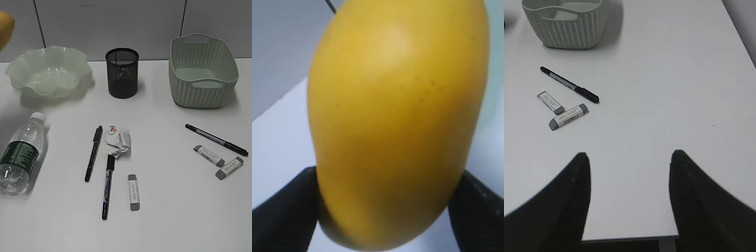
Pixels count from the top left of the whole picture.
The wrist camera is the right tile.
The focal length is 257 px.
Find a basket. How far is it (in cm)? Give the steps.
Position in the image: (564, 23)
Opposite edges: (531, 24), (606, 24)
Span in pixels = 606 - 531 = 75 px
Actual span ≈ 13.9 cm
Depth = focal length * actual span / span in pixels = 257 * 13.9 / 75 = 47.6 cm
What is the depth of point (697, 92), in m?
0.458
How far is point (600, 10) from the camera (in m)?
0.469
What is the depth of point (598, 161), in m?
0.373
